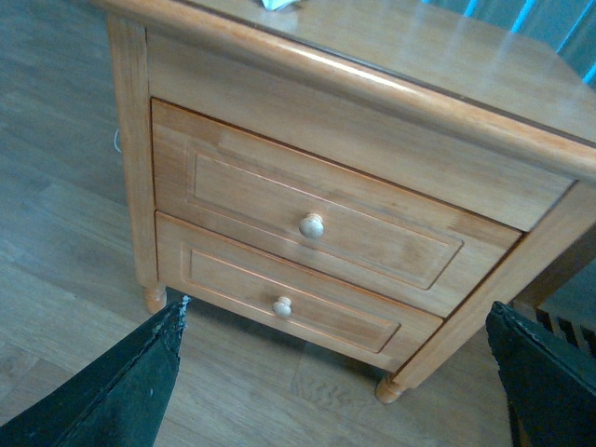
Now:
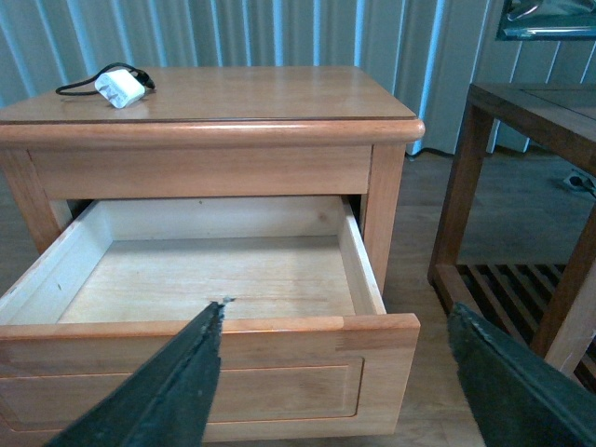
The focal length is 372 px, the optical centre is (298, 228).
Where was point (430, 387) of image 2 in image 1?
[460, 430]
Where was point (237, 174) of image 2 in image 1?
[381, 149]
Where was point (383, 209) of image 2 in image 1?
[534, 257]
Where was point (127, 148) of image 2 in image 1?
[263, 68]
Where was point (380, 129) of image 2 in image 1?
out of view
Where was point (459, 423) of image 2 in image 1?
out of view
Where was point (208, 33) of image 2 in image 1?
out of view
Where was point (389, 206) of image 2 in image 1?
[545, 256]
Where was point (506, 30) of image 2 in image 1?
out of view
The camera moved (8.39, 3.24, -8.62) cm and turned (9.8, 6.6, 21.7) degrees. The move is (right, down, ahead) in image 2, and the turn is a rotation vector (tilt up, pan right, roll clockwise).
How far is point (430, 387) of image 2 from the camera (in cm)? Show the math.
In image 1: (460, 430)
Lens distortion: small
Corrected for the turn = (460, 430) rotated by (-9.8, -6.6, -21.7) degrees = (501, 432)
Shift in x = 501 - 430 = 71 px
Pixels from centre = 501 - 298 = 203 px
Depth = (focal length * move right - pixels from centre * move ahead) / shift = (372 * 8.39 - 203 * (-8.62)) / 71 = (3121.08 - (-1749.86)) / 71 = 4870.94 / 71 = 68.6 cm
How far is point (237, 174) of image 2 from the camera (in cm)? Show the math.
In image 1: (381, 149)
Lens distortion: small
Corrected for the turn = (381, 149) rotated by (-9.8, -6.6, -21.7) degrees = (314, 197)
Shift in x = 314 - 237 = 77 px
Pixels from centre = 314 - 298 = 16 px
Depth = (focal length * move right - pixels from centre * move ahead) / shift = (372 * 8.39 - 16 * (-8.62)) / 77 = (3121.08 - (-137.92)) / 77 = 3259 / 77 = 42.3 cm
